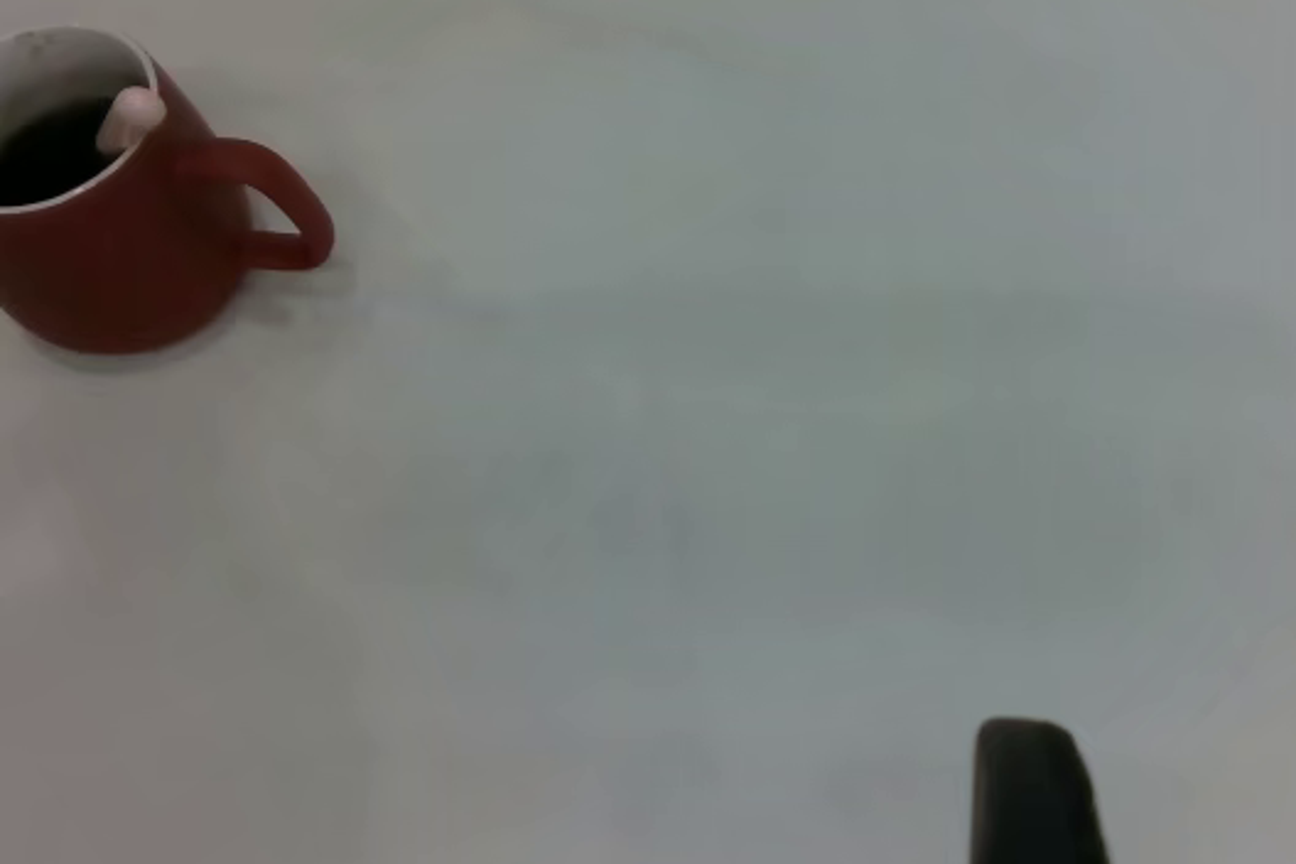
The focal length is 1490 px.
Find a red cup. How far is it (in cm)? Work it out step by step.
Pixel: (116, 266)
Edge pixels: (166, 72), (166, 344)
Size in pixels = 344 - 72 = 272 px
Physical size ≈ 10.1 cm
Distance from the camera = focal length · physical size / size in pixels = 1490 · 10.1 / 272 = 55.3 cm
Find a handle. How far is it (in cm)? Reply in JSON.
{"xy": [231, 160], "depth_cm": 51.5}
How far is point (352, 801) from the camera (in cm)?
47.0
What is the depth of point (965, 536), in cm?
51.2
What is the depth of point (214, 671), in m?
0.49
